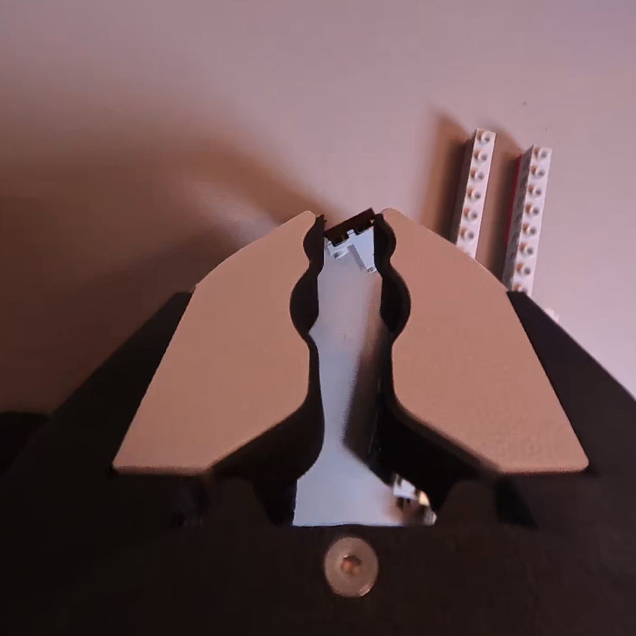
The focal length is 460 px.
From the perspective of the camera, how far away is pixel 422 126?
0.18 m

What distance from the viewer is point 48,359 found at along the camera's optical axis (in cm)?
16.8

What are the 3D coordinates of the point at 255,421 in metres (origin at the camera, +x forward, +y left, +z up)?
(0.073, 0.009, -0.014)

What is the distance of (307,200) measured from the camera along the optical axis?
0.18m

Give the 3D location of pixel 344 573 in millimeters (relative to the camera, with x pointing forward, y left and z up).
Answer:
(58, -4, -28)

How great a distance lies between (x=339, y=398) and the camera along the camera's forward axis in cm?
17.5

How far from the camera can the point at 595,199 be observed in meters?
0.18

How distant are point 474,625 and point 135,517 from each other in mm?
41

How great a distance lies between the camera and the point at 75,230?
0.17 m

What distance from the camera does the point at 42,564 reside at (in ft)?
0.20

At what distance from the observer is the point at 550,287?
0.599 ft

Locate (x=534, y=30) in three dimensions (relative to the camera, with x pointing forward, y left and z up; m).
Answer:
(0.185, -0.101, 0.134)

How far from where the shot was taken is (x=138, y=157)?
172mm
